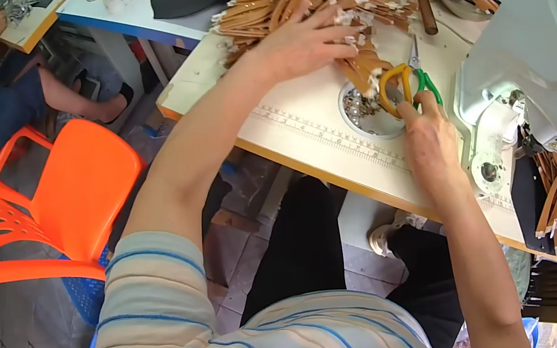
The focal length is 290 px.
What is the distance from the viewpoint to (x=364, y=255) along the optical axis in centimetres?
102.3

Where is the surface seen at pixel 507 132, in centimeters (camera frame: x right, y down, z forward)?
(34.1, -5.4, 32.0)

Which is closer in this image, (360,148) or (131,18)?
(360,148)

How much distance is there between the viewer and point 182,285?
0.20 m

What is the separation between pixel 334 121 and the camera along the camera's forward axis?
1.217 feet

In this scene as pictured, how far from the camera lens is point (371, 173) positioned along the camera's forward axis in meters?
0.35

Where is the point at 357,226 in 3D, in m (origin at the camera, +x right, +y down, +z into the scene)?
(0.284, 0.193, 0.995)

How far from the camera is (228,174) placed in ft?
3.75

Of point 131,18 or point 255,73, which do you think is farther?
point 131,18

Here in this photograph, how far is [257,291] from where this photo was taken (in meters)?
0.52

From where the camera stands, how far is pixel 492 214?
314 mm

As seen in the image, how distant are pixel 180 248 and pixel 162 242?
1.6 centimetres

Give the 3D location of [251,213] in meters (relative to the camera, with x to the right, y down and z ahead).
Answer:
(-0.103, 0.147, 1.060)

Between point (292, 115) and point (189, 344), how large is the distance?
0.30 meters

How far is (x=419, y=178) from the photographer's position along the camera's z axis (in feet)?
0.97

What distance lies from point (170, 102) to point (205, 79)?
0.06 m

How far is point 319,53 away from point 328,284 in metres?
0.42

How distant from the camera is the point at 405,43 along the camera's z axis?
411 mm

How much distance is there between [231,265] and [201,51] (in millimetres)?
819

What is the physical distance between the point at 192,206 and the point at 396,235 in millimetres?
775
